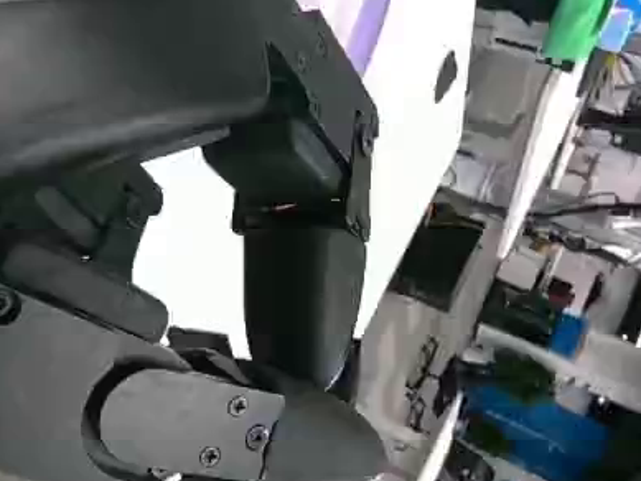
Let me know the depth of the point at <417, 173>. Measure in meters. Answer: 0.75
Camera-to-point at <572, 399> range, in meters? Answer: 4.82
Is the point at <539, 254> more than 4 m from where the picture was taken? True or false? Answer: true
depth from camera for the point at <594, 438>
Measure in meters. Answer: 4.74
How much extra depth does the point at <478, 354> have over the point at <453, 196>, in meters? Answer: 2.41
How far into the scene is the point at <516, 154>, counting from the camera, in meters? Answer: 1.40
